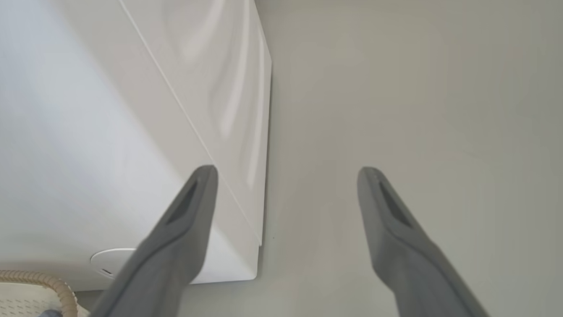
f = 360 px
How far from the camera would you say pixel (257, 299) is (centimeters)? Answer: 41.4 centimeters
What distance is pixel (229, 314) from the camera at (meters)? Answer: 0.412 meters
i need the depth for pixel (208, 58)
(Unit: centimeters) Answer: 31.9 centimeters
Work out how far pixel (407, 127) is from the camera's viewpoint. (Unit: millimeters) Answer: 510 millimeters
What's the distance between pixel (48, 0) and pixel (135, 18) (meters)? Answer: 0.063 meters
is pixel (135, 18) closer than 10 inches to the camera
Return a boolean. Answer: true
